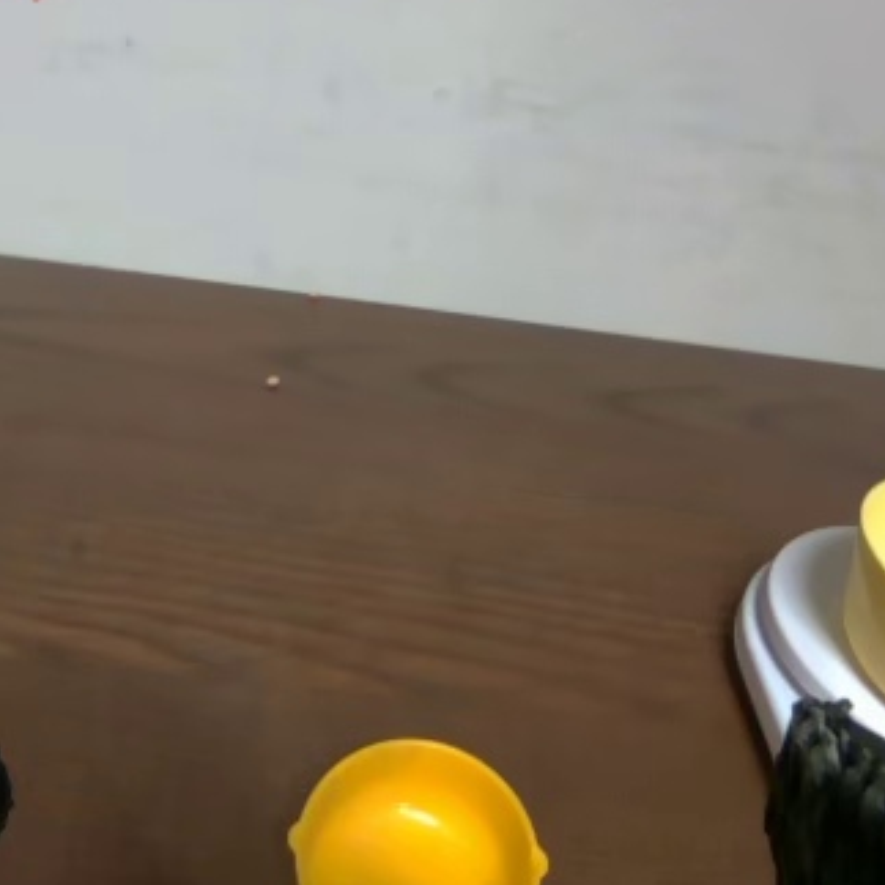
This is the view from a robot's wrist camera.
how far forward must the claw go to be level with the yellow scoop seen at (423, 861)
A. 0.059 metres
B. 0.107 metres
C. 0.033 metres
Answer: B
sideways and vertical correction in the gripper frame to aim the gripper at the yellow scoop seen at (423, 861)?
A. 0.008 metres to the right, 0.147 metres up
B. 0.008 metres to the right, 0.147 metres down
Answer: B
